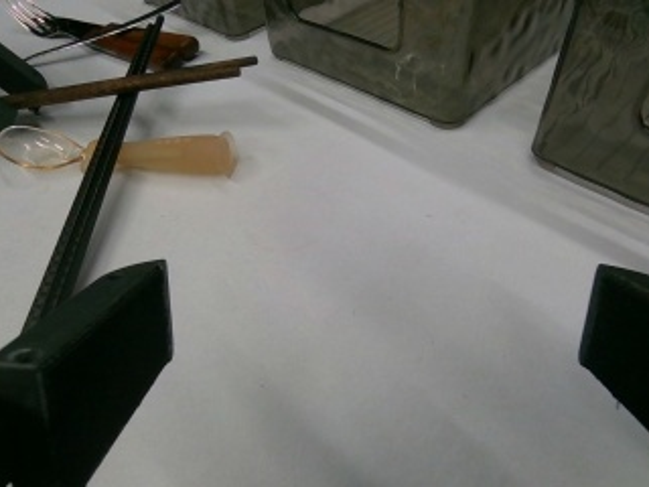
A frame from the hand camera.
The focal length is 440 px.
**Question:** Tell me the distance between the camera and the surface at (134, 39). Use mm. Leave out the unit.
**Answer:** 312

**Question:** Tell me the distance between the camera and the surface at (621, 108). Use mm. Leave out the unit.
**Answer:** 160

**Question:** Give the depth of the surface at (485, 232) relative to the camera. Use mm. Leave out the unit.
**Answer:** 176

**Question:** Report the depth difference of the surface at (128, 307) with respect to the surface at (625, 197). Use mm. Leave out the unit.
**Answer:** -105

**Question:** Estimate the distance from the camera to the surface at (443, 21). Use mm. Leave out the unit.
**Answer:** 188

